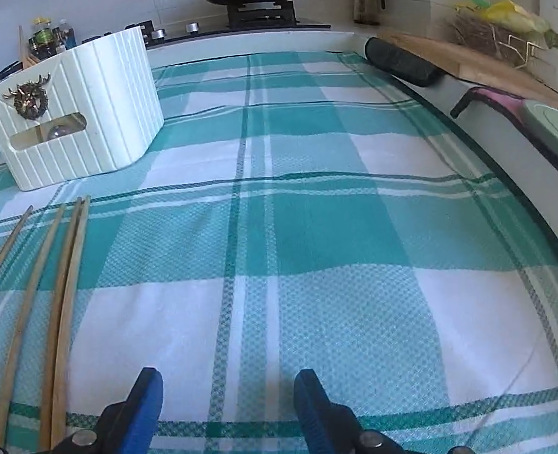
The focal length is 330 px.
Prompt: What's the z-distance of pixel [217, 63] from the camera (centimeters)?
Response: ~59.6 centimeters

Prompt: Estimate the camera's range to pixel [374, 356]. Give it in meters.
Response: ~0.129 meters

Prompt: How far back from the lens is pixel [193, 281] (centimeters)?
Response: ~16.4 centimeters

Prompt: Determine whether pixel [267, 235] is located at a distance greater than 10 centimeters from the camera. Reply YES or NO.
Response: YES

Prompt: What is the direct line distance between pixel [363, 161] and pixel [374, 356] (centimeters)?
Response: ~16.9 centimeters

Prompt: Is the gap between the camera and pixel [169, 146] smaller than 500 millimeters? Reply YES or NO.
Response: YES

